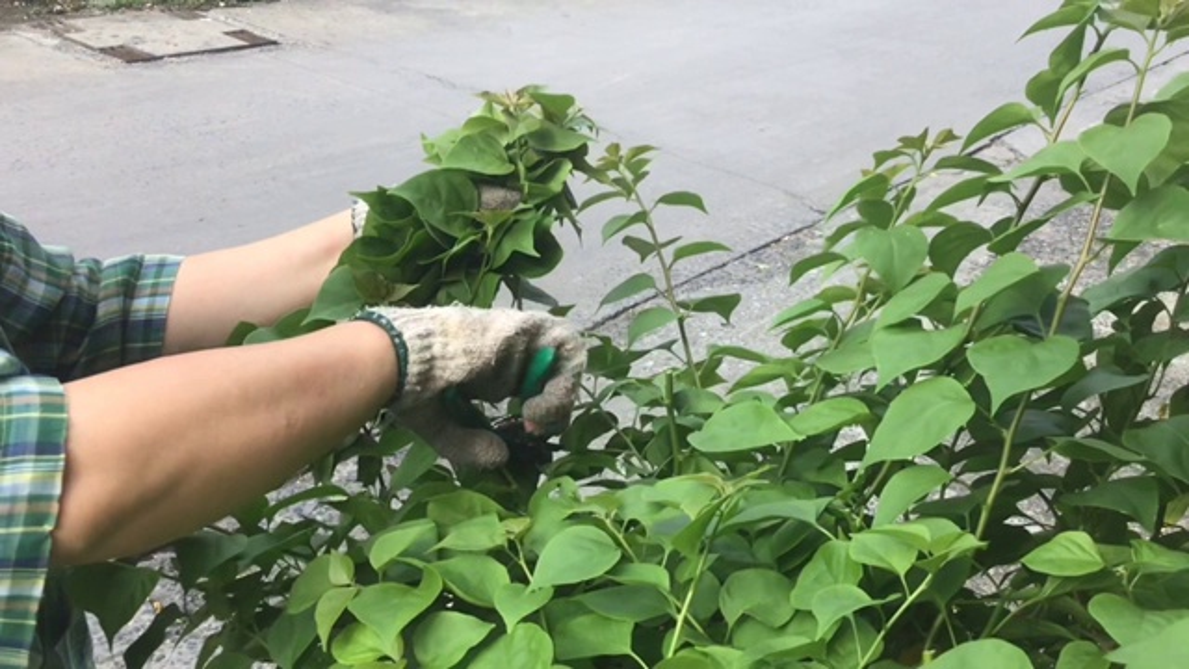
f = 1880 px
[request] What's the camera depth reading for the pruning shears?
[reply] 1.45 m
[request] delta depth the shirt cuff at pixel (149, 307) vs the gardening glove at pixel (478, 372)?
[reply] 0.25 m
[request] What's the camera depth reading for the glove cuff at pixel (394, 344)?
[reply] 1.33 m
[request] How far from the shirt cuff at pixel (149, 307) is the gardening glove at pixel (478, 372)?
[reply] 0.40 m
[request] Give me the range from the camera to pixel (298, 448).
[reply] 1.27 m
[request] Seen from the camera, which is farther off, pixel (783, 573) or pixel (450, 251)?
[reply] pixel (450, 251)
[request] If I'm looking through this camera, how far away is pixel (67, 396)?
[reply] 1.21 m
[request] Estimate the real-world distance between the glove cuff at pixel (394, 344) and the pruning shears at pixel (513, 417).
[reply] 0.16 m
